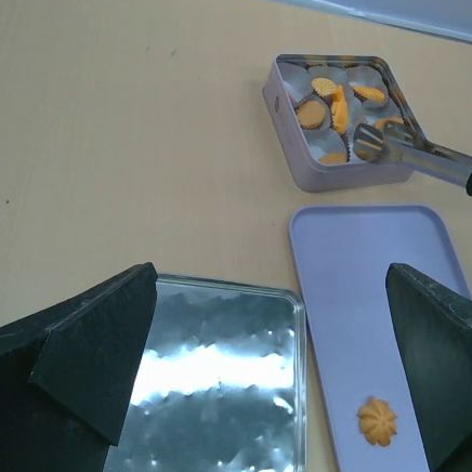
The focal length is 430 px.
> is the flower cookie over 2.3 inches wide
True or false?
false
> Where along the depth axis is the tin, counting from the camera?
20.3 inches
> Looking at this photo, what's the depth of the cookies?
22.2 inches
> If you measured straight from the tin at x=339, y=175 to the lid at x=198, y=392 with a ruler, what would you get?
11.4 inches
